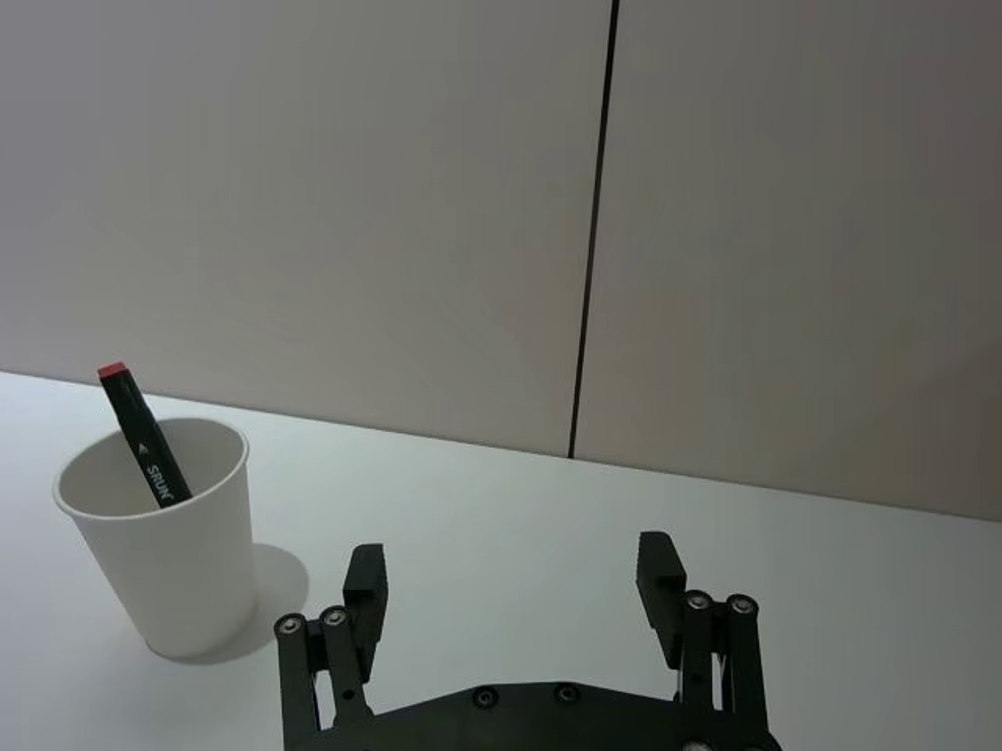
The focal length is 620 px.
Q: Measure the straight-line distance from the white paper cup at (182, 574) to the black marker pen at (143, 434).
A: 7.8 cm.
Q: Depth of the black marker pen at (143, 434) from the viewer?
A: 32.6 cm.
